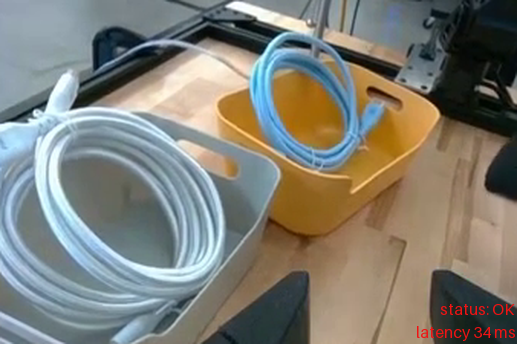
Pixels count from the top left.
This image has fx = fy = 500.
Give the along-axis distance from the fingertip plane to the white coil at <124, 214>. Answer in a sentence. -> Only counting the approach direction, the white coil at <124, 214> is forward of the fingertip plane by 0.279 metres.
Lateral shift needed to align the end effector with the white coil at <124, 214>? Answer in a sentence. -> The lateral shift required before the jaws line up with the white coil at <124, 214> is 0.176 metres to the left.
